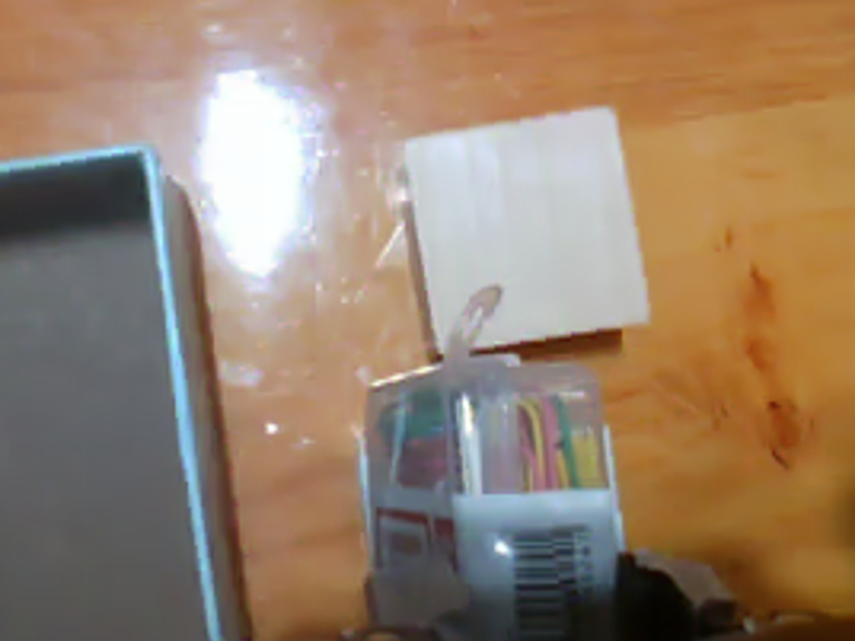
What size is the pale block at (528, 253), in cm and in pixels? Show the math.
Actual span ~ 4.9 cm
Endpoints: (508, 122), (542, 340)
Span in pixels = sqrt((542 - 508)**2 + (340 - 122)**2) = 221 px
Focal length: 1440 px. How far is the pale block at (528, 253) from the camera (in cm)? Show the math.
Depth = focal length * actual span / span in pixels = 1440 * 4.9 / 221 = 31.9 cm
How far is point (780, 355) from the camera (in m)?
0.368
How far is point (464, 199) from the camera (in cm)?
32.3
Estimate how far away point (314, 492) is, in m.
0.361
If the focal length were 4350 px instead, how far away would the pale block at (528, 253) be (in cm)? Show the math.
Depth = focal length * actual span / span in pixels = 4350 * 4.9 / 221 = 96.4 cm
